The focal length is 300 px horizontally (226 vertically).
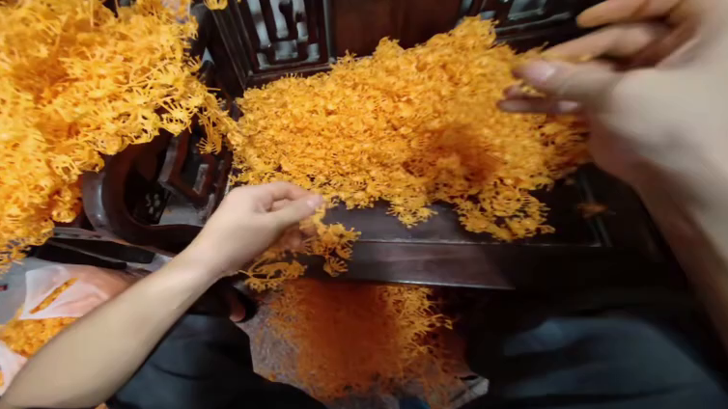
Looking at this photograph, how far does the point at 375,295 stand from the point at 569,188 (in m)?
0.331

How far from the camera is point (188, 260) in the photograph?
0.652ft

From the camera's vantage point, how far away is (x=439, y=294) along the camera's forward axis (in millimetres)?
626

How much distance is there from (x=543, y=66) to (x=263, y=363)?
778 millimetres

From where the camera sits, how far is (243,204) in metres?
0.226

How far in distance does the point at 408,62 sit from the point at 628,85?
0.353 meters

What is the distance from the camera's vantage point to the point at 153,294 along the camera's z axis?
0.187 metres

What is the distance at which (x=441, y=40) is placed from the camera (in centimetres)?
52.3

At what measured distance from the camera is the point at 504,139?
0.481 meters

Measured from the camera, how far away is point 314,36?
0.532 meters

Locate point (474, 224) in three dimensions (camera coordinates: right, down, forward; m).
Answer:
(0.133, 0.038, 0.476)

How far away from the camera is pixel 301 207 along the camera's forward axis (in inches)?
9.85

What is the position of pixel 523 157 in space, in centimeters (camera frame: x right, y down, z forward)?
(19.2, -7.7, 50.8)

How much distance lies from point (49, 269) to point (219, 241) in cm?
60.6

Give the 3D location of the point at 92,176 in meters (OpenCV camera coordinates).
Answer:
(-0.248, -0.039, 0.223)

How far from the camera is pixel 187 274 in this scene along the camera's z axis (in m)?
0.196
